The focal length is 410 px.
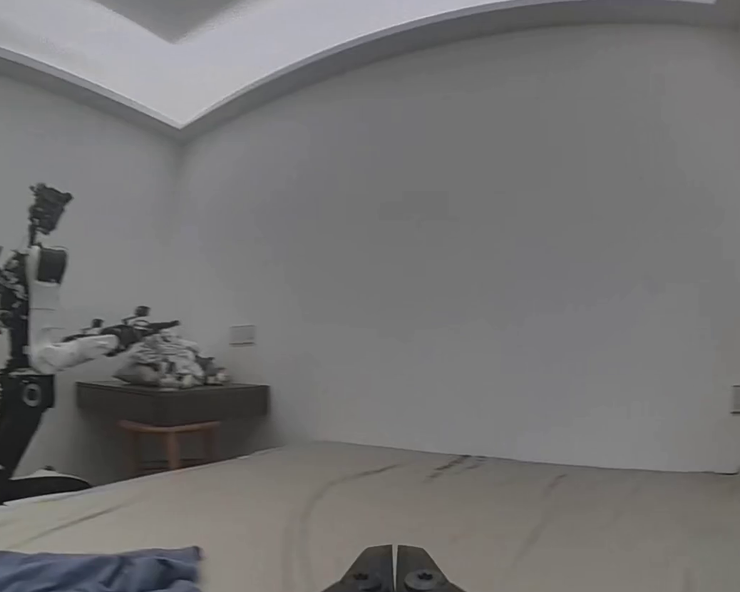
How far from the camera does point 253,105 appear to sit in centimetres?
224.9

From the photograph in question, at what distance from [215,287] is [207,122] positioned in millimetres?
1121

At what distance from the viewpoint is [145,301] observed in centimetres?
228.7

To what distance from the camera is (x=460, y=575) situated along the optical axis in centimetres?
52.1

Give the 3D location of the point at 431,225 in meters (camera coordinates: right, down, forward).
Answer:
(0.239, -0.282, 1.585)

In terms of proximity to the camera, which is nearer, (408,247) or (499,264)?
(499,264)

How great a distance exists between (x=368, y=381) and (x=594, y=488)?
953mm

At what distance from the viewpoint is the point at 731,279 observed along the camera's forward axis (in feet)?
3.323

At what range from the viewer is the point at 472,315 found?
1.446 metres

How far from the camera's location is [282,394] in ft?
5.931

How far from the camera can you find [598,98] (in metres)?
1.342

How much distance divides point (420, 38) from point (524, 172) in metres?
0.878

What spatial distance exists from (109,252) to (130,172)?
1.762 feet

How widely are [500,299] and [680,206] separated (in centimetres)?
76.2

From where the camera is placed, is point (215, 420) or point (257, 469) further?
point (215, 420)

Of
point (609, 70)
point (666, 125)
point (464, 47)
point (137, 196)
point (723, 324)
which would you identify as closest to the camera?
point (723, 324)

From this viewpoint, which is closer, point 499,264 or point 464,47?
point 499,264

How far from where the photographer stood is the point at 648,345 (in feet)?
3.701

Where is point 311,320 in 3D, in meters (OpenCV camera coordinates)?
(-0.258, 0.105, 1.790)

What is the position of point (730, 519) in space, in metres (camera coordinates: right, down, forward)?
(0.804, 0.454, 0.552)

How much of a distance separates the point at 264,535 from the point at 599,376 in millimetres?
1131

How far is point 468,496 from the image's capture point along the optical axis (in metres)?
0.913

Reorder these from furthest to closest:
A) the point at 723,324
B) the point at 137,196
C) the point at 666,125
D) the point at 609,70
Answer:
the point at 137,196 → the point at 609,70 → the point at 666,125 → the point at 723,324
